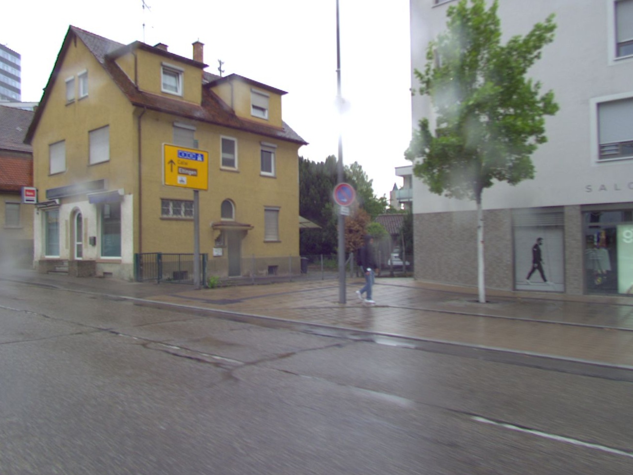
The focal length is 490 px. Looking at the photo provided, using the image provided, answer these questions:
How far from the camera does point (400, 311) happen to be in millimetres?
12093

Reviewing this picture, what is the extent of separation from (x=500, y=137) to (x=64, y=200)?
18.6m

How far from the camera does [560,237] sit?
54.5 ft

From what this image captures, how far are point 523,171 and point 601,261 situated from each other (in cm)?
460

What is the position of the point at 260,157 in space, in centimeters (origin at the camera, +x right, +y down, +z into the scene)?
(-281, -387, 2384)

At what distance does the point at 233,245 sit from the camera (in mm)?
23045

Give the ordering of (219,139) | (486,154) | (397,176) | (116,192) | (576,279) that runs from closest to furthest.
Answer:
(486,154) → (576,279) → (116,192) → (219,139) → (397,176)

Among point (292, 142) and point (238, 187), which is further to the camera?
point (292, 142)

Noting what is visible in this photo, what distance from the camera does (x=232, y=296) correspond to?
14.6 m

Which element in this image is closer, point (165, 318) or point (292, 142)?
point (165, 318)

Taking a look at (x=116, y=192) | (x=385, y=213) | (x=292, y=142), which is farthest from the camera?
(x=385, y=213)

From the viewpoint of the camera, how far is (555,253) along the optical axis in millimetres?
16689

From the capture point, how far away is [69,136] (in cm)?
2118

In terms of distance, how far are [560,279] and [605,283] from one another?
48.6 inches

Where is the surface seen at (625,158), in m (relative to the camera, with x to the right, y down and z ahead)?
(9.31, -2.32, 15.35)

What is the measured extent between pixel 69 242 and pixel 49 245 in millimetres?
3372

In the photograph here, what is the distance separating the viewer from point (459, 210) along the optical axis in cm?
1843

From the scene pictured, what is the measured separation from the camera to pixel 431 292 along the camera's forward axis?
54.6 ft

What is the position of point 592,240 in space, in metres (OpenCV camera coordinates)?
(8.75, 0.10, 16.12)

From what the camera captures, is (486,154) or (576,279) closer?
(486,154)

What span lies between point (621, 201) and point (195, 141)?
51.4 feet

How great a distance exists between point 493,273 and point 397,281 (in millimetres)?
3639

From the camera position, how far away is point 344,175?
41.4 meters
